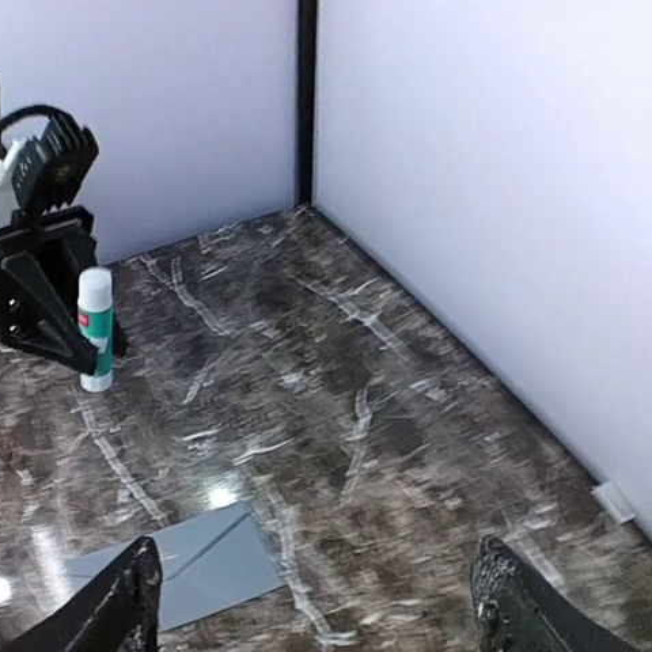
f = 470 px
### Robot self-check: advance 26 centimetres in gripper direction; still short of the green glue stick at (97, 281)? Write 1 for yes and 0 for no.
0

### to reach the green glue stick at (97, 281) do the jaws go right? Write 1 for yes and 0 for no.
0

